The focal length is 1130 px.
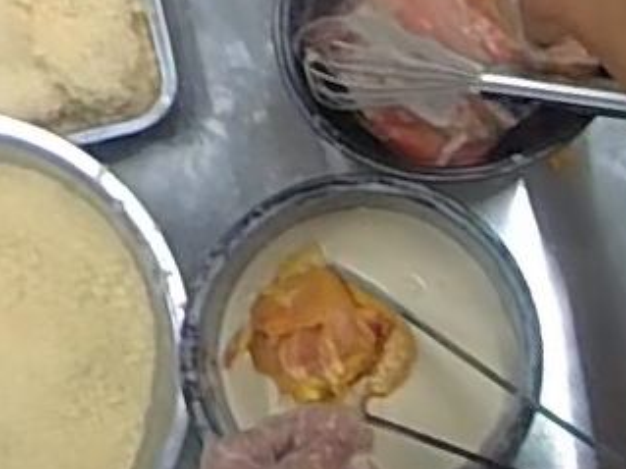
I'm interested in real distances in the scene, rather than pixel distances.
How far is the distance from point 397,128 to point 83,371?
0.294 m

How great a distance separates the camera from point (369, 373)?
0.815m

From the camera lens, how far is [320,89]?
82.5cm

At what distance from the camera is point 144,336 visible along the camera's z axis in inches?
33.22

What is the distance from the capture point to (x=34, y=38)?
2.664ft

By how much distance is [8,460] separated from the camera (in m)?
0.826

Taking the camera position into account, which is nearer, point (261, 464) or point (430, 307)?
point (261, 464)

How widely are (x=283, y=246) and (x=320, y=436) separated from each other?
203 mm

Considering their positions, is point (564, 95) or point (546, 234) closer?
point (564, 95)

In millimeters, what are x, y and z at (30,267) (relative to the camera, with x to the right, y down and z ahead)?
(-210, 25, 833)

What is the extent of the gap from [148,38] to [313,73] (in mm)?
127

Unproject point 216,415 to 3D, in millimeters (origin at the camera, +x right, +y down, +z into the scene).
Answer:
(-67, 126, 784)

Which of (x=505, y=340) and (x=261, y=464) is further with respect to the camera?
(x=505, y=340)

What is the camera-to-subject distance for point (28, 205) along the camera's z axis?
2.709 ft

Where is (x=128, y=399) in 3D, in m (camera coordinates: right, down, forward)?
(-0.139, 0.124, 0.846)

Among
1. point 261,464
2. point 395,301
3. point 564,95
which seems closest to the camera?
point 261,464

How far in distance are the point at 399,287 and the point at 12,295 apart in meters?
0.288

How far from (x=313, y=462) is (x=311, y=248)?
215mm

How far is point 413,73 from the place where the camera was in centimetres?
80.3

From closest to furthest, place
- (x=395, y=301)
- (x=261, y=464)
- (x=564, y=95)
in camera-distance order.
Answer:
(x=261, y=464)
(x=564, y=95)
(x=395, y=301)

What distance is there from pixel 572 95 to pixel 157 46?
1.022 feet

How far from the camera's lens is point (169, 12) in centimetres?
89.8

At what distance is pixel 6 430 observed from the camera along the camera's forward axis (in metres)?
0.824
